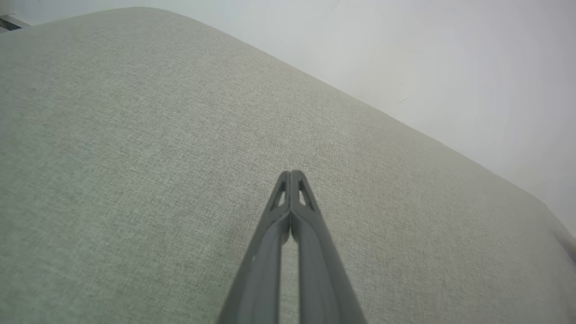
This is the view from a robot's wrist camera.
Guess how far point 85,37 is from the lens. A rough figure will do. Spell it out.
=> Twenty-three centimetres.
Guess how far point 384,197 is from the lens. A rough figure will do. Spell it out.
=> Twenty-four centimetres.
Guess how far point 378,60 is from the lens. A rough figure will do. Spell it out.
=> Fifty-four centimetres.
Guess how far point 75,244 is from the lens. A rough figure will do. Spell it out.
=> Twelve centimetres.
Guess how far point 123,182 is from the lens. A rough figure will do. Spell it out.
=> Fifteen centimetres.
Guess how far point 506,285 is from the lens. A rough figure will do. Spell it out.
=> Twenty-three centimetres.
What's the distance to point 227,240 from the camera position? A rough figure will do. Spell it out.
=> Fifteen centimetres.
